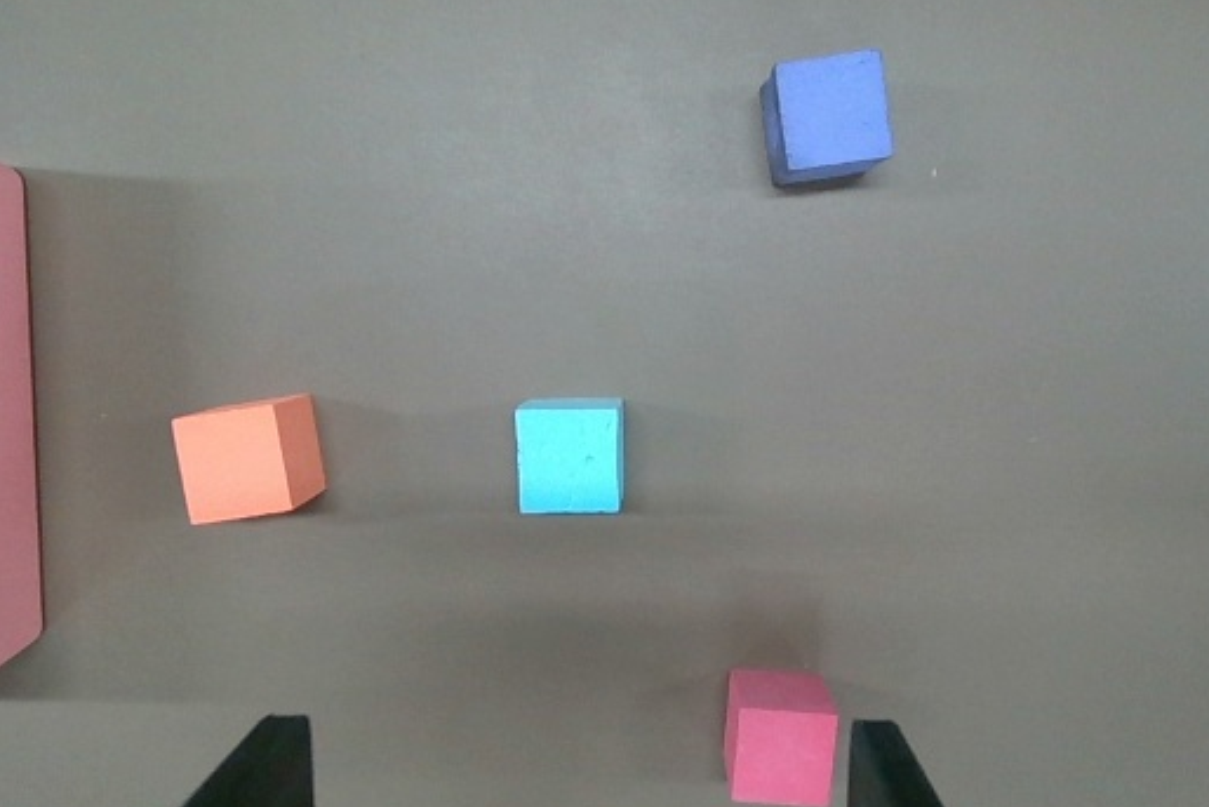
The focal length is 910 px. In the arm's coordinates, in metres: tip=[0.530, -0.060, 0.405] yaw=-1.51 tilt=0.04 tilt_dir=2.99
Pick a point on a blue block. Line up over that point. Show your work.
Blue block: pixel (826, 109)
Where the gripper would land: (632, 411)
Gap right in the image: about 0.113 m
Gap up in the image: about 0.173 m
Image right, in the arm's axes = (cos(yaw), sin(yaw)) = (cos(-1.51), sin(-1.51)) = (0.061, -0.998)
Image up, in the arm's axes = (-sin(yaw), cos(yaw)) = (0.998, 0.061)
Move = gap right * image right + gap up * image up = 0.113 * (0.061, -0.998) + 0.173 * (0.998, 0.061) = (0.180, -0.102) m
Target = tip + move = (0.530, -0.060) + (0.180, -0.102) = (0.710, -0.162) m
Length of the move = sqrt(0.180^2 + (-0.102)^2) = 0.207 m
Lined up before moving (within 0.02 m)? 0.207 >= 0.02, so no
